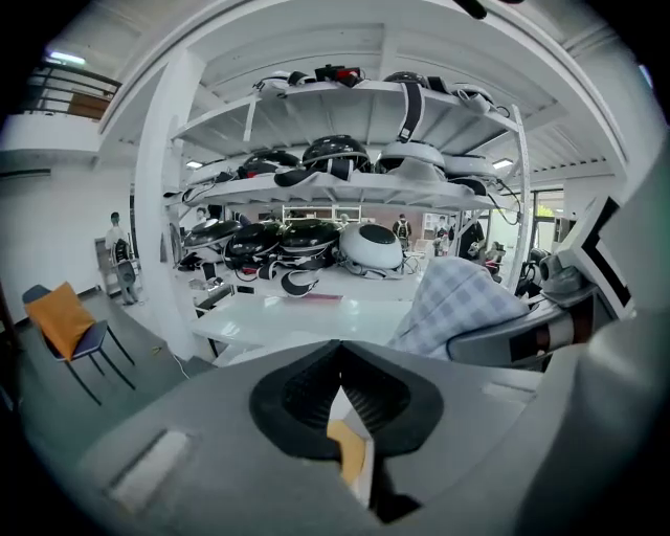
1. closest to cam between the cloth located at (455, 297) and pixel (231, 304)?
the cloth located at (455, 297)
